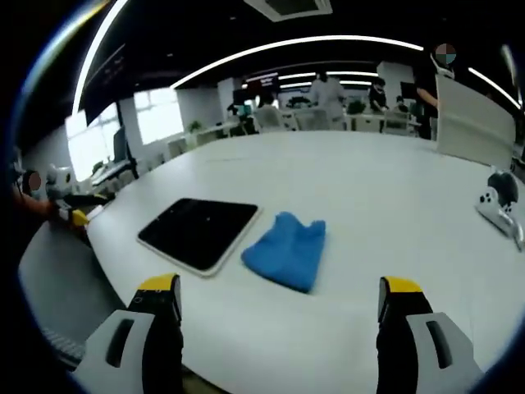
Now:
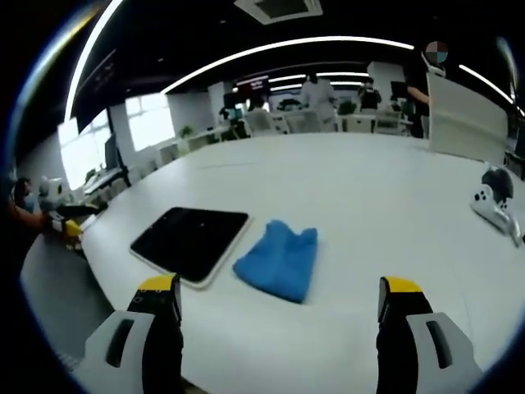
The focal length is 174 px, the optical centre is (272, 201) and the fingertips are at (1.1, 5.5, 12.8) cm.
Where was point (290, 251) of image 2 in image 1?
[299, 242]
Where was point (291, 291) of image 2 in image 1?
[299, 281]
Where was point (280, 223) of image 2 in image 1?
[289, 215]
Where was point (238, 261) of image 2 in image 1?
[246, 250]
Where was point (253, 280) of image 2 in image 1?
[260, 269]
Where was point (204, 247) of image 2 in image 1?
[213, 237]
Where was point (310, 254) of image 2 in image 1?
[318, 245]
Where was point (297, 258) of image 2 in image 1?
[305, 249]
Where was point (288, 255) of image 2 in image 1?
[297, 246]
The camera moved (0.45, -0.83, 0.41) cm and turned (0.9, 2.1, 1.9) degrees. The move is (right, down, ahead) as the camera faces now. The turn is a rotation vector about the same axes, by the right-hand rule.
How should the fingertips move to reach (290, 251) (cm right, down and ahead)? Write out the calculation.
Match in image 1: (299, 242)
Lens distortion: small
Corrected for the turn = (299, 242) rotated by (-0.9, -2.1, -1.9) degrees = (294, 244)
Parallax in y = 244 - 251 = -7 px, too small to triangulate
Depth by eye ~ 20.8 cm
Right of the camera ~ 2.2 cm
Down from the camera ~ 6.3 cm
From the fingertips = (right, down, depth) - fingertips = (2.2, 6.3, 20.8) - (1.1, 5.5, 12.8) = (1.1, 0.8, 8.0) cm
Between the fingers? no
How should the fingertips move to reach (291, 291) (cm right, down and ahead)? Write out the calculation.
Match in image 1: (299, 281)
Lens distortion: small
Corrected for the turn = (299, 281) rotated by (-0.9, -2.1, -1.9) degrees = (295, 283)
Parallax in y = 283 - 291 = -8 px, too small to triangulate
Depth by eye ~ 15.7 cm
Right of the camera ~ 1.9 cm
Down from the camera ~ 9.1 cm
From the fingertips = (right, down, depth) - fingertips = (1.9, 9.1, 15.7) - (1.1, 5.5, 12.8) = (0.8, 3.6, 2.9) cm
Between the fingers? no
